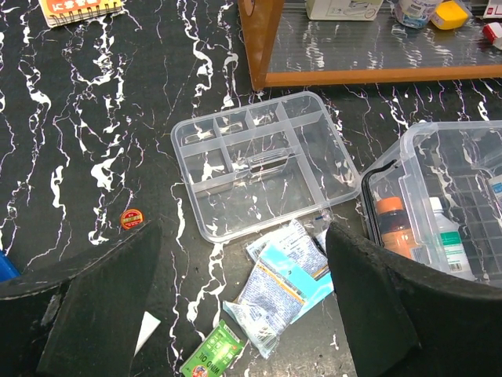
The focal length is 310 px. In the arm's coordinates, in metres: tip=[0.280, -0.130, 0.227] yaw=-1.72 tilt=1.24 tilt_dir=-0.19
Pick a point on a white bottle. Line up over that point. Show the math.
White bottle: at (449, 229)
Spot straight below the gripper: (221, 273)
Offset right in the picture ~ 0.253 m
Offset up in the picture ~ 0.046 m
Picture right, in the arm's axes = (cos(yaw), sin(yaw)) = (cos(-1.72), sin(-1.72)) = (-0.149, -0.989)
Picture up, in the arm's axes = (-sin(yaw), cos(yaw)) = (0.989, -0.149)
Move = offset right * picture right + offset up * picture up = 0.253 * (-0.149, -0.989) + 0.046 * (0.989, -0.149) = (0.008, -0.257) m
Goal = tip + move = (0.280, -0.130) + (0.008, -0.257) = (0.288, -0.387) m
Length of the move = sqrt(0.008**2 + (-0.257)**2) = 0.257 m
Already lined up (within 0.02 m)? 0.257 >= 0.02, so no
